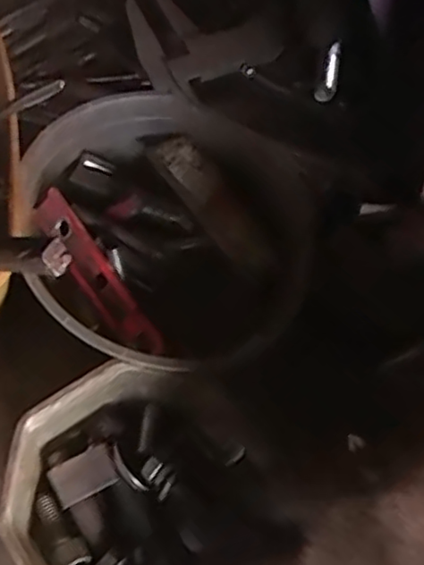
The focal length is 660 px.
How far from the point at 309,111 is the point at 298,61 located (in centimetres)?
2.9

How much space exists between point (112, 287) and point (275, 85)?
0.150m

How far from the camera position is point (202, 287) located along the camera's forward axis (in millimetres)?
380

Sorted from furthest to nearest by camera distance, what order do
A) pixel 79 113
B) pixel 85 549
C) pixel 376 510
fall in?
pixel 79 113, pixel 85 549, pixel 376 510

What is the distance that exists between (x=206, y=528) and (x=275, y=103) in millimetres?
235

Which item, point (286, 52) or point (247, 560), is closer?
point (247, 560)

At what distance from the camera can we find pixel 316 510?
0.242 meters

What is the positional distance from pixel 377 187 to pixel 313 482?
9.35 inches

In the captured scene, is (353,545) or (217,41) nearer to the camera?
(353,545)

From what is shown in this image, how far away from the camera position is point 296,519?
0.799 feet

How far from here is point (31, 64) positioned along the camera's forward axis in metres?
0.467

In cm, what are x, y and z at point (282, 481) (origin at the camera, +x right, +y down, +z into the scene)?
(2.7, 7.8, 25.7)

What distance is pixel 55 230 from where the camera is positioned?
36.5cm

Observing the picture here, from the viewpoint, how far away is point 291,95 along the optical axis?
0.388 metres

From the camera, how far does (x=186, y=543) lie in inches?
11.64

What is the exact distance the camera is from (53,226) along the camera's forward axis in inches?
14.37

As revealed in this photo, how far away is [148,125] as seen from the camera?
1.357 ft

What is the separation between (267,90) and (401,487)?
0.240m

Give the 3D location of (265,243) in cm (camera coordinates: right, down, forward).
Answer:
(3.0, -2.2, 38.5)

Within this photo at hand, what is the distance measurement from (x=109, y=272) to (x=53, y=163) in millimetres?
79

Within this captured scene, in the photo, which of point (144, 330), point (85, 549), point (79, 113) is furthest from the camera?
point (79, 113)

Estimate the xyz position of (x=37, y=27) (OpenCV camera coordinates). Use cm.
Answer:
(-12.9, -18.6, 48.2)
